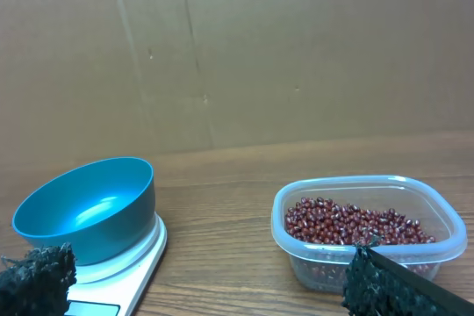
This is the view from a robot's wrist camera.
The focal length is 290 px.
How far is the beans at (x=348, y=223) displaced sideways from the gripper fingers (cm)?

right by 14.1 cm

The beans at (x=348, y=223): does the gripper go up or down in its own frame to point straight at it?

down

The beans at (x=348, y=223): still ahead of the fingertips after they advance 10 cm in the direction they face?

yes

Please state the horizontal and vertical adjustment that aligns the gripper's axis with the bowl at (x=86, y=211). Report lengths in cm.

left by 18.7 cm and down by 17.1 cm

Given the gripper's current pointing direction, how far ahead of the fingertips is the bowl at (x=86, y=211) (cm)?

26.8 cm

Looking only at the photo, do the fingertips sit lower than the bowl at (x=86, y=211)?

yes

